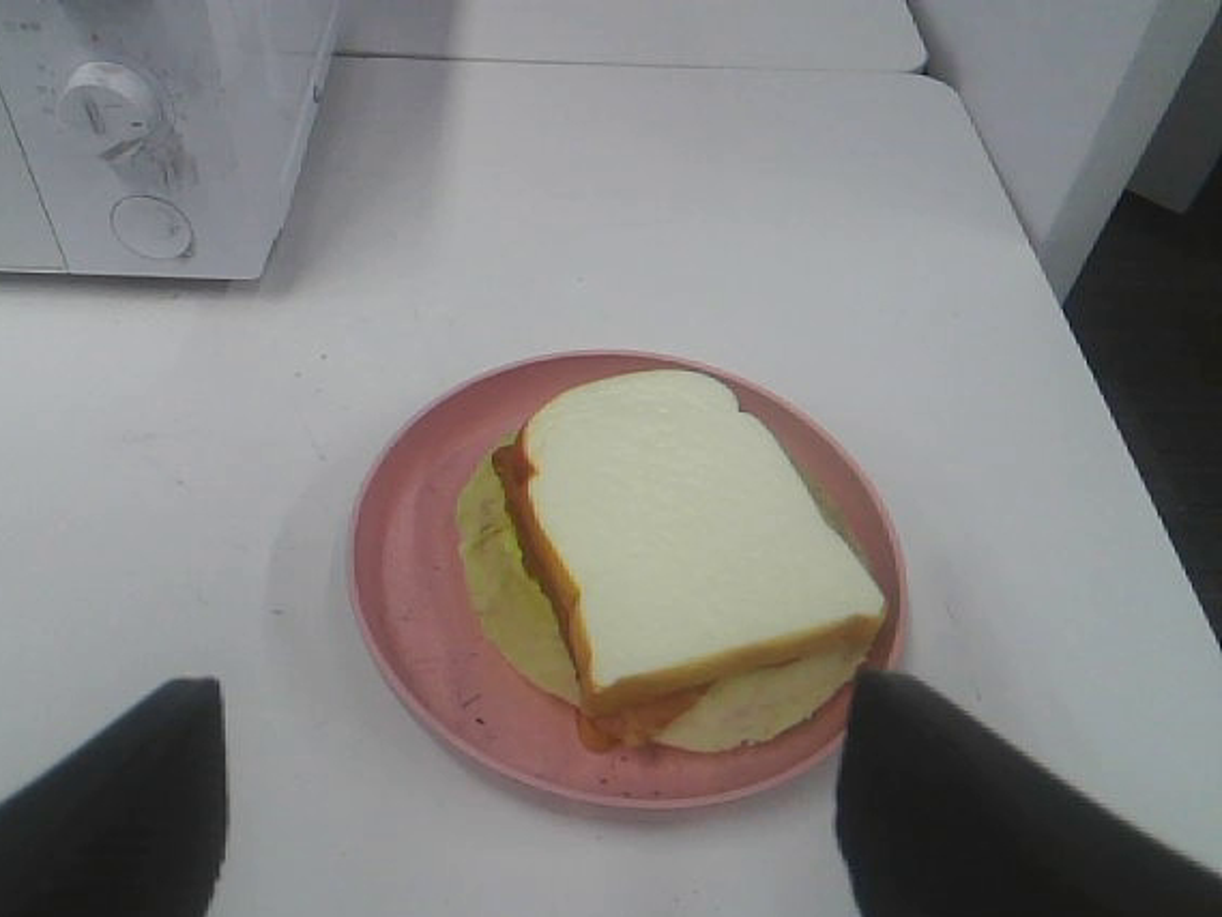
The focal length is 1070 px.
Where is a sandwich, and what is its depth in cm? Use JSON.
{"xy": [660, 570], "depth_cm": 36.9}
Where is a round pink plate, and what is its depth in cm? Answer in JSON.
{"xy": [441, 666], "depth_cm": 39.4}
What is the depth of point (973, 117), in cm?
66.1
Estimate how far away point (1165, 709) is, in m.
0.399
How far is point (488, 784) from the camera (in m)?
0.372
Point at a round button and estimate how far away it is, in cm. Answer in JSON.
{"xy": [151, 226], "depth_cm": 49.2}
